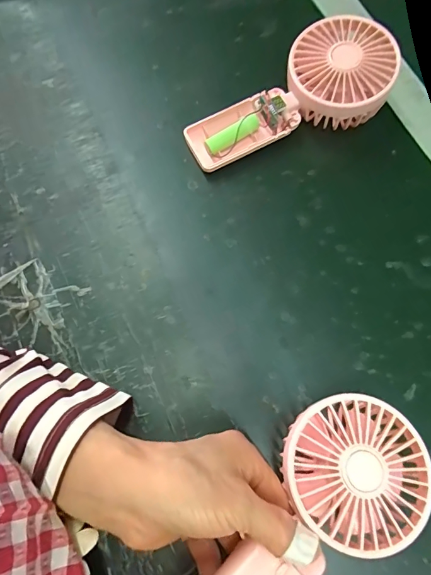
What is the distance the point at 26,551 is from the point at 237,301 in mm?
200

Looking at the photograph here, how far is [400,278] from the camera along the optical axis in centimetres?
32.4

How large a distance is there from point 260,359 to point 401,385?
10.7 cm

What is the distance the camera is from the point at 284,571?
22.1 cm

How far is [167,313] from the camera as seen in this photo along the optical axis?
31.4 cm

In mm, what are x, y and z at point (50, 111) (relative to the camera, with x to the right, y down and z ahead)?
(-148, -158, 363)

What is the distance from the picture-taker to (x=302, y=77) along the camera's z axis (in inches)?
13.10

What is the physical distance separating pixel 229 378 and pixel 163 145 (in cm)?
20.5

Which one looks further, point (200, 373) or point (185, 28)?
point (185, 28)

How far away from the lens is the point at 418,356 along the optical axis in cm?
30.8

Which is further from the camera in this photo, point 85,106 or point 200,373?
point 85,106

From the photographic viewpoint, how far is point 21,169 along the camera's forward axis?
0.35m

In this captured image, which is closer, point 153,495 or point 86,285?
point 153,495

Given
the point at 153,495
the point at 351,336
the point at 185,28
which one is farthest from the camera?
the point at 185,28

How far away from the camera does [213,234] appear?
13.10 inches

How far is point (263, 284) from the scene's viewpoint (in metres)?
0.32

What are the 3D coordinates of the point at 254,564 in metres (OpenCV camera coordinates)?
(0.022, 0.154, 0.225)

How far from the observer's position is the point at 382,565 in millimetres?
270

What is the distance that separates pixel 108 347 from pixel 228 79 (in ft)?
0.90

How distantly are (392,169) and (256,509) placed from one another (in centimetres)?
29.2

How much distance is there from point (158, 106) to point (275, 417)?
28.3cm

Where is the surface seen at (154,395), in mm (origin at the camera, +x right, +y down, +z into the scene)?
(-45, 79, 295)

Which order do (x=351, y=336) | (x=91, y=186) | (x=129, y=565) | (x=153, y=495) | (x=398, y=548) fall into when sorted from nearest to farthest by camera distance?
(x=153, y=495)
(x=398, y=548)
(x=129, y=565)
(x=351, y=336)
(x=91, y=186)
